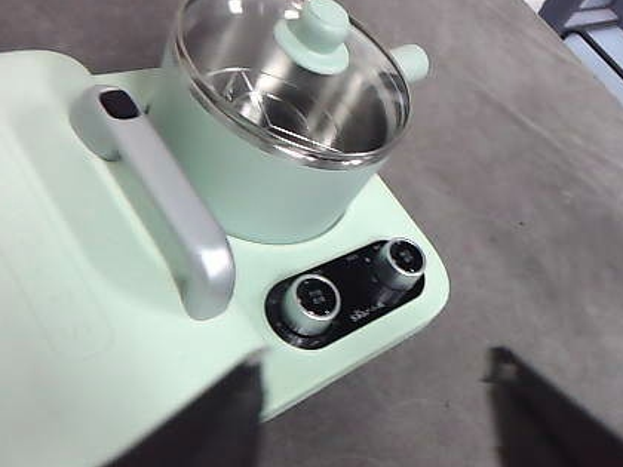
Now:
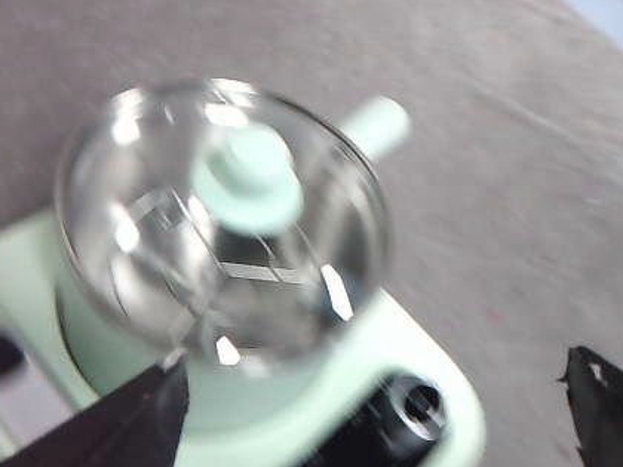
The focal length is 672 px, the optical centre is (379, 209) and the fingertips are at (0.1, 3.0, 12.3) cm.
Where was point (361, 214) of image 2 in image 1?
[386, 109]
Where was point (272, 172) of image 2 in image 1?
[338, 28]
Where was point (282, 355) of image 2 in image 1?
[316, 153]
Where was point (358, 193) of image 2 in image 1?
[387, 95]
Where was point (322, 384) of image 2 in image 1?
[327, 230]
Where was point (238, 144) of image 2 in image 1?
[315, 7]
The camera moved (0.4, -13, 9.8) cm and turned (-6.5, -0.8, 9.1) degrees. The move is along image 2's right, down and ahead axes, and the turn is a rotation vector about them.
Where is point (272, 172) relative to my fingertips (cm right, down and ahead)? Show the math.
Same point in image 1: (338, 28)
Lens distortion: small
Without the rotation = (338, 28) rotated by (6.5, 0.8, -9.1) degrees = (311, -48)
Parallax in y = -48 - 172 = -220 px
Pixels from centre = -48 - 209 = -257 px
Depth = (focal length * move down - pixels from centre * move ahead) / parallax = (672 * (-13) - (-257) * 9.8) / (-220) = (-8736 - (-2518.6)) / (-220) = -6217.4 / (-220) = 28.3 cm
Right of the camera = (x - centre x) * depth / focal length = (272 - 379) * 28.3 / 672 = -4.5 cm
Down from the camera = (y - centre y) * depth / focal length = (172 - 209) * 28.3 / 672 = -1.6 cm
Offset = (right, down, depth) - fingertips = (-4.5, -1.6, 28.3) - (0.1, 3.0, 12.3) = (-4.6, -4.6, 16.0) cm
Would the fingertips close on that exact spot? no
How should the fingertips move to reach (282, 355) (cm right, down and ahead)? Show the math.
Same point in image 1: (316, 153)
Lens distortion: small
Without the rotation = (316, 153) rotated by (6.5, 0.8, -9.1) degrees = (310, 86)
Parallax in y = 86 - 355 = -269 px
Pixels from centre = 86 - 209 = -123 px
Depth = (focal length * move down - pixels from centre * move ahead) / parallax = (672 * (-13) - (-123) * 9.8) / (-269) = (-8736 - (-1205.4)) / (-269) = -7530.6 / (-269) = 28.0 cm
Right of the camera = (x - centre x) * depth / focal length = (282 - 379) * 28.0 / 672 = -4.0 cm
Down from the camera = (y - centre y) * depth / focal length = (355 - 209) * 28.0 / 672 = 6.1 cm
Offset = (right, down, depth) - fingertips = (-4.0, 6.1, 28.0) - (0.1, 3.0, 12.3) = (-4.1, 3.1, 15.7) cm
Would the fingertips close on that exact spot? no
